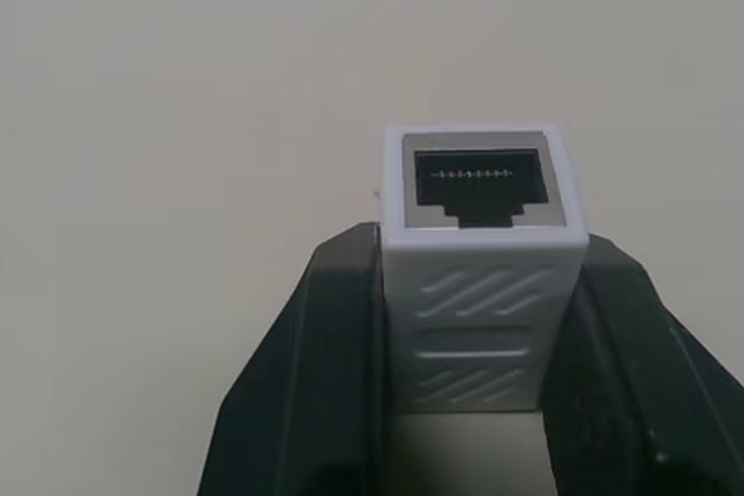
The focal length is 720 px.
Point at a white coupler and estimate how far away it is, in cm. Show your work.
Position in the image: (475, 268)
Endpoints: (384, 268), (580, 268)
Size in the image = 580 − 384 = 196 px
Actual size ≈ 2.0 cm
Depth = focal length × actual size / size in the image = 720 × 2.0 / 196 = 7.3 cm
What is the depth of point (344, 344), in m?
0.066
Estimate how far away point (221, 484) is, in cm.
5.8
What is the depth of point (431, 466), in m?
0.087
